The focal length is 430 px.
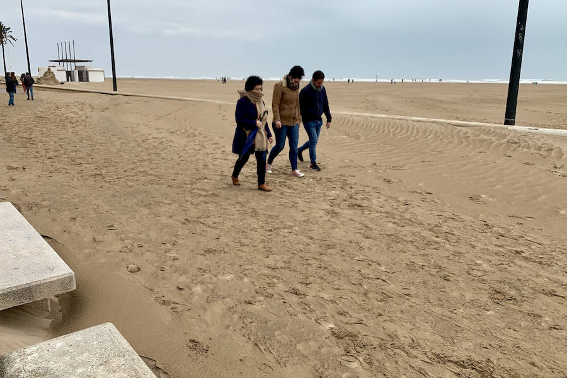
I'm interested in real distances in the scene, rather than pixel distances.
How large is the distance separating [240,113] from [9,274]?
3.49 m

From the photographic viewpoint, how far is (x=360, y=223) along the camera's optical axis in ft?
16.0

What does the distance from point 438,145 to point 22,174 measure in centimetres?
792

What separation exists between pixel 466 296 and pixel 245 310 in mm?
1700

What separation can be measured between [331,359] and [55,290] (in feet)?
5.92

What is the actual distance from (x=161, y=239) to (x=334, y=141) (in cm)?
702

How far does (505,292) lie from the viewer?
3.37m

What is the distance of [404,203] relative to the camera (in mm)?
5766

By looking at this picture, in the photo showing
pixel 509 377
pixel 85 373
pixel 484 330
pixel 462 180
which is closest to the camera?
pixel 85 373

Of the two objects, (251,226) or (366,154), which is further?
(366,154)

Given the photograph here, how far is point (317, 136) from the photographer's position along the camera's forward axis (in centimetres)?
743

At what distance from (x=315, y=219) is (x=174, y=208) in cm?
173

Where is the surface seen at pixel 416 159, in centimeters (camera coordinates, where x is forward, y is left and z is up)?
(852, -265, 58)

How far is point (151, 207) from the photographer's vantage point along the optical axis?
5.21 metres

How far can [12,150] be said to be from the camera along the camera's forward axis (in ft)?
27.3

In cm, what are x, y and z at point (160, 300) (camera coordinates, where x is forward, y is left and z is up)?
(308, 89, -80)

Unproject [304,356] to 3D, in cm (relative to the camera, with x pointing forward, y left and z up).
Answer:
(254, -13, -99)

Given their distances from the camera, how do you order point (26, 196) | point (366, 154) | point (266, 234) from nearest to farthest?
point (266, 234) < point (26, 196) < point (366, 154)

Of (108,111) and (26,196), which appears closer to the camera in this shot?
(26,196)

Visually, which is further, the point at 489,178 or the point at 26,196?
the point at 489,178

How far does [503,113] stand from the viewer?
18062 millimetres

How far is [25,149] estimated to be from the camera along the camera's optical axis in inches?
333

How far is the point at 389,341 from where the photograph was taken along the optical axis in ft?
8.84
